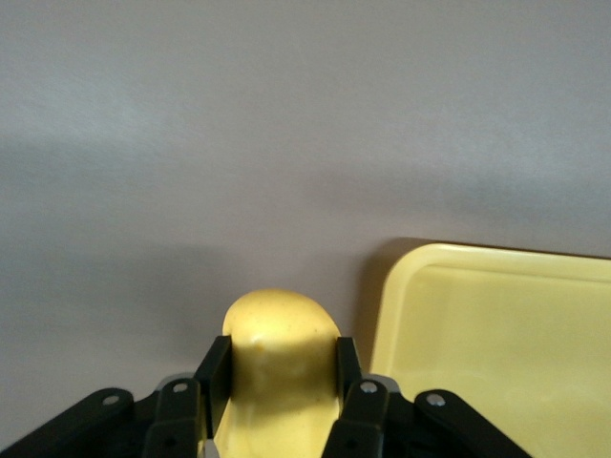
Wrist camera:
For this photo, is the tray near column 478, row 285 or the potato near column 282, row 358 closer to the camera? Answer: The potato.
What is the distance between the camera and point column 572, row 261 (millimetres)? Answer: 269 mm.
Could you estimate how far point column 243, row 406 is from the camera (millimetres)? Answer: 136 mm.
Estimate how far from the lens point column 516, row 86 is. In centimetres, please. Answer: 26.1 cm.
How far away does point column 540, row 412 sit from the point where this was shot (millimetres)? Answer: 305 mm.
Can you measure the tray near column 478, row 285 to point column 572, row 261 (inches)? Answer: 2.6 in.
